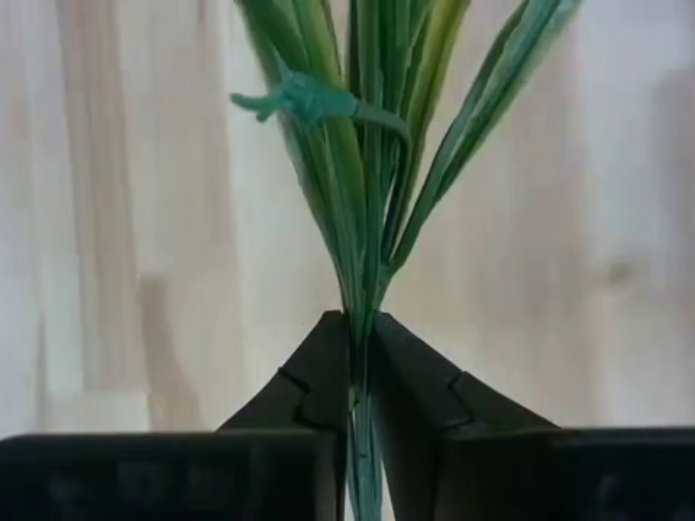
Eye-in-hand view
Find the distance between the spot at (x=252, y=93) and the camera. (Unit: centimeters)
Approximately 19.3 cm.
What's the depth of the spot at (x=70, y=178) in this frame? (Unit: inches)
Approximately 7.8 in.
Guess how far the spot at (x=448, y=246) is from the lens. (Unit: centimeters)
It's 18.7 cm away.
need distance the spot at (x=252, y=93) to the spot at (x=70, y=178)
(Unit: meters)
About 0.088 m, straight-line.
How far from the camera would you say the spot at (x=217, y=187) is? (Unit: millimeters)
Maybe 193 mm.
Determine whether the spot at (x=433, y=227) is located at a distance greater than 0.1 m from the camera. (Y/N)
Y
